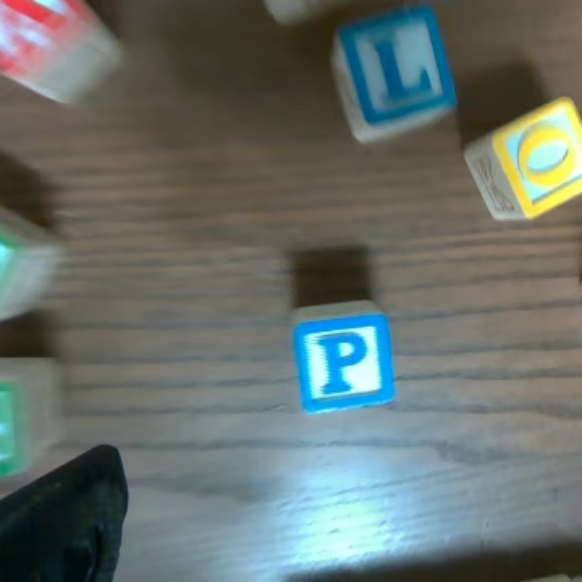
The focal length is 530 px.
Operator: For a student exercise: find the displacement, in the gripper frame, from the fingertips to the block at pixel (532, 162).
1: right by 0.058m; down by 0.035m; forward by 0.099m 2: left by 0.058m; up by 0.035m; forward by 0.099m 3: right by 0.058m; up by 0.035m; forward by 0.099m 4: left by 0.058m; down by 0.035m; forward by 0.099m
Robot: 3
